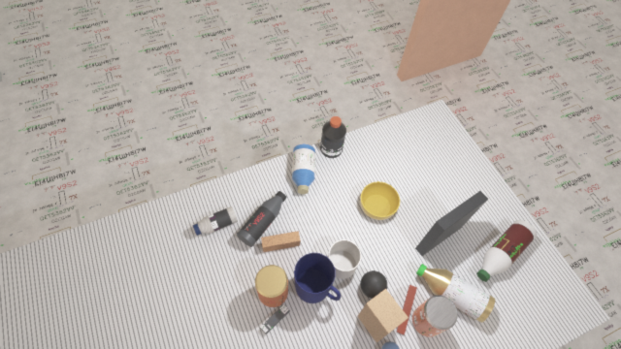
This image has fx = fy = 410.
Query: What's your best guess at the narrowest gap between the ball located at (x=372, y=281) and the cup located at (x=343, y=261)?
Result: 2.2 cm
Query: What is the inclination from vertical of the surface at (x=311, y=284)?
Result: 90 degrees
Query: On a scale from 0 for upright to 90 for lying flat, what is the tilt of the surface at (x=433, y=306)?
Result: 89 degrees
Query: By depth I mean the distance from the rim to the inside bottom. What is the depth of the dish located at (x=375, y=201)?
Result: 4.5 cm
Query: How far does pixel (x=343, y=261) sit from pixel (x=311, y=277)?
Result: 9.4 cm
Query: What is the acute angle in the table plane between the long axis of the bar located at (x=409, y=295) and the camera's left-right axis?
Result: 68 degrees
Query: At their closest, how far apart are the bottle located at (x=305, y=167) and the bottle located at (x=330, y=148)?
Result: 2.4 cm
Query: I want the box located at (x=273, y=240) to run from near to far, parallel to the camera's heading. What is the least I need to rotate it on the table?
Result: 74 degrees
